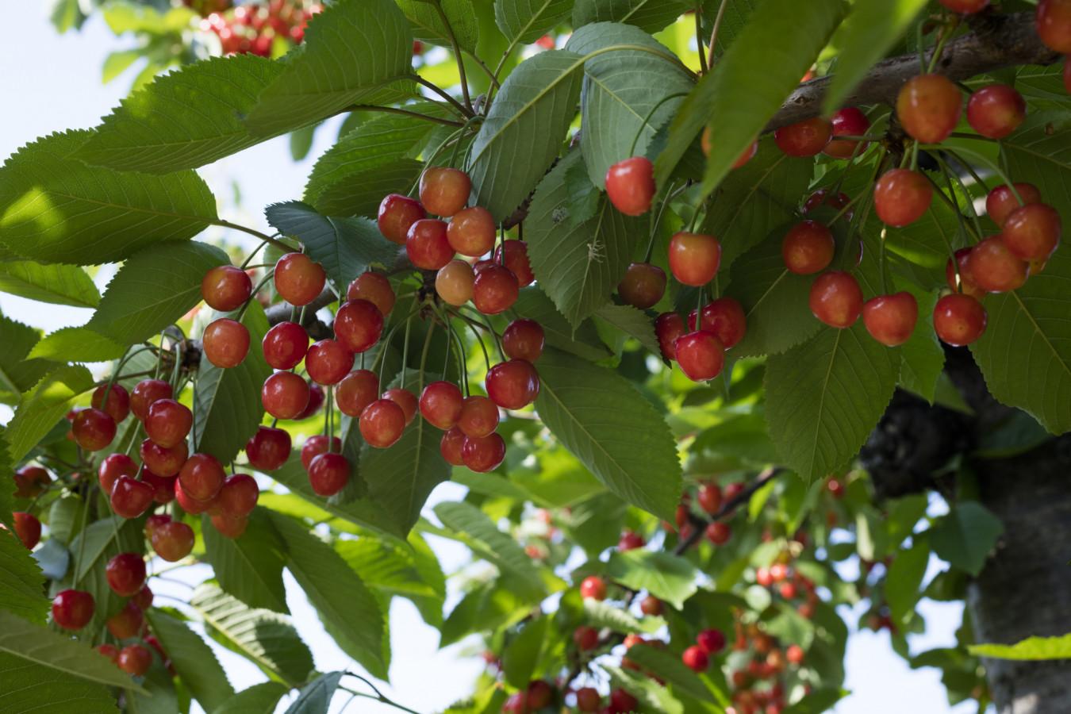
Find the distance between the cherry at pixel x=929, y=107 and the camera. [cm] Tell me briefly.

The depth is 43.8 centimeters.

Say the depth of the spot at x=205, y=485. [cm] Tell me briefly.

64.2 centimeters, roughly.

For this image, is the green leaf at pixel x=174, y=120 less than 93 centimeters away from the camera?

yes

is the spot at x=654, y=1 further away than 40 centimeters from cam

yes

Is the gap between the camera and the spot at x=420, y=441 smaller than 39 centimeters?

no

